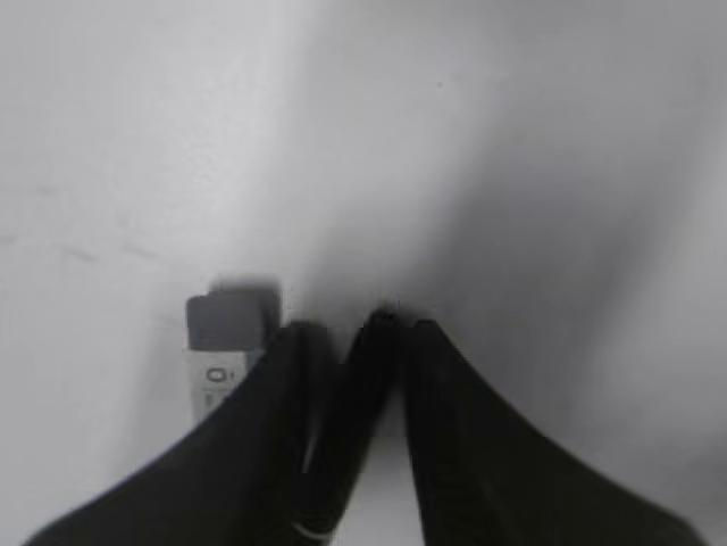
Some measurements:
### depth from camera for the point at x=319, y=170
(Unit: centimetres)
9.9 centimetres.

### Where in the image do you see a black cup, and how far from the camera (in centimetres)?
No black cup in view.

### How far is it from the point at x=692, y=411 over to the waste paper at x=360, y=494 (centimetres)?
Not in this picture.

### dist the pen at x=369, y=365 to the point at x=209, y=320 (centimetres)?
3.2 centimetres.

